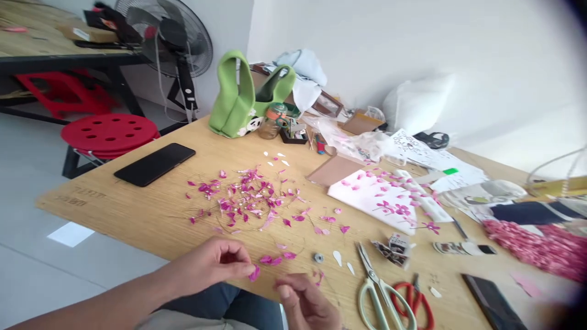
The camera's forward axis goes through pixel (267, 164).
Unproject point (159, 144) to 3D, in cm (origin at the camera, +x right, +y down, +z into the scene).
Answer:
(-30.7, -7.5, 40.8)

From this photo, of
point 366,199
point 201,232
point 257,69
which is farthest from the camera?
point 257,69

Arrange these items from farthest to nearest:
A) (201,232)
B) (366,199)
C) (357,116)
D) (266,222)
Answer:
(357,116) → (366,199) → (266,222) → (201,232)

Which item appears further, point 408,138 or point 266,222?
point 408,138

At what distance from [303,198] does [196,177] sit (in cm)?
29.7

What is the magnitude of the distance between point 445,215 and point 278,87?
773mm

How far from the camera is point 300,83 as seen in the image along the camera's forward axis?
0.545 meters

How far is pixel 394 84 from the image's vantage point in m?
0.845

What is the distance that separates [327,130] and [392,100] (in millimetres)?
603

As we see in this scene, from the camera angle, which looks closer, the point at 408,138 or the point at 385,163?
the point at 385,163

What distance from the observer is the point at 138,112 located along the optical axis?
1015 mm

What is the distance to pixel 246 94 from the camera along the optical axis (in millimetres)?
380

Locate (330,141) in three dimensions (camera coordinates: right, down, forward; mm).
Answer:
(229, -113, 530)

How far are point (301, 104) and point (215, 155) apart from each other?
43.7 cm

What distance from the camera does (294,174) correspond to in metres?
0.456

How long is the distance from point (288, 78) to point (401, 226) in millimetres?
642

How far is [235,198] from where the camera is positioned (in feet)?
1.152

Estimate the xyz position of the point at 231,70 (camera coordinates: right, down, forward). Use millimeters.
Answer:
(-81, -277, 320)

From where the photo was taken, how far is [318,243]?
1.060ft

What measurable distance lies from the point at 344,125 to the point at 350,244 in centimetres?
73.3

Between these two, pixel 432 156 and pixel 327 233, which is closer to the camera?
pixel 327 233

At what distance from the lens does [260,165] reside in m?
0.446

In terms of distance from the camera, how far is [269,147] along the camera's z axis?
51.6 centimetres
